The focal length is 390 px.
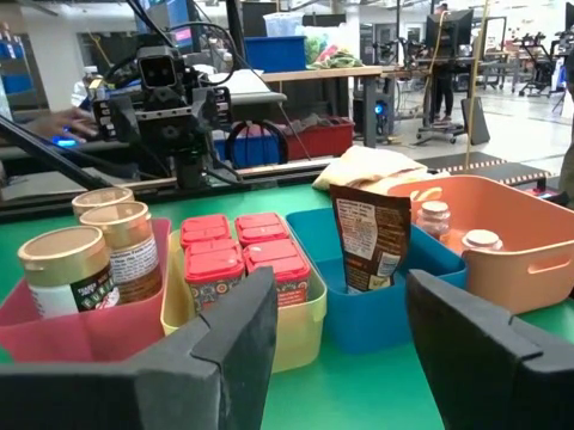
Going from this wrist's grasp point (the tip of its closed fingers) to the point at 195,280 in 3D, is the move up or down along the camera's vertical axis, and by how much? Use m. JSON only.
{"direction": "down", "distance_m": 0.031}

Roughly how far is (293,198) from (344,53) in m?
2.297

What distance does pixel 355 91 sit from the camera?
3417 millimetres

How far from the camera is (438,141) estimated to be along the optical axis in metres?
4.611

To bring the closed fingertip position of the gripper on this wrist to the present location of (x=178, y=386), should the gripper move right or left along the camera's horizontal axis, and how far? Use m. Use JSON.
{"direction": "left", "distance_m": 0.029}

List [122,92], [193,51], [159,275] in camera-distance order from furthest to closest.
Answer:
1. [193,51]
2. [122,92]
3. [159,275]

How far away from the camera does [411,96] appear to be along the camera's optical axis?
17.837 ft

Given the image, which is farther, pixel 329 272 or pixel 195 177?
pixel 195 177

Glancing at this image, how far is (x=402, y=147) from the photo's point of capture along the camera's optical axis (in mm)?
4434

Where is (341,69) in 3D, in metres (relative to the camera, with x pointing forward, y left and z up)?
(2.520, -0.358, 0.950)

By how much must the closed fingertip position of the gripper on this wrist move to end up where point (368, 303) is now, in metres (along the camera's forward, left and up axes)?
(0.192, -0.048, -0.050)

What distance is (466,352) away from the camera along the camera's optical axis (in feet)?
0.231

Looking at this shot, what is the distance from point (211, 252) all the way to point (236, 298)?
26.1cm

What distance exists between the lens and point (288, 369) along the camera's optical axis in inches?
12.40

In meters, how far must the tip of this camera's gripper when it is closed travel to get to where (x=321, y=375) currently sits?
0.226

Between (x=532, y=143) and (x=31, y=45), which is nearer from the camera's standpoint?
(x=532, y=143)

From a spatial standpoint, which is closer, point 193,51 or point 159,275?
point 159,275

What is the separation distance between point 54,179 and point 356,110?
9.396 ft

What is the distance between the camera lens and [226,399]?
64 millimetres

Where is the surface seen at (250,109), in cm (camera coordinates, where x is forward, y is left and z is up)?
(110.8, 10.2, 30.0)

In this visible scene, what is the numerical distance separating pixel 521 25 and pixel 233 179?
5836 millimetres

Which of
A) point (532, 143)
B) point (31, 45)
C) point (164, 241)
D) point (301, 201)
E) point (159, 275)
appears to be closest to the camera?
point (159, 275)

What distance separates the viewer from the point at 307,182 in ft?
2.607

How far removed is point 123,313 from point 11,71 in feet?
21.686

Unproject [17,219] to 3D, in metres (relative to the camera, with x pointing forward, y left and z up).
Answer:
(0.693, 0.469, -0.007)

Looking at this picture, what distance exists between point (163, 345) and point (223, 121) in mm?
527

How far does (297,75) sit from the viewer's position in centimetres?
239.3
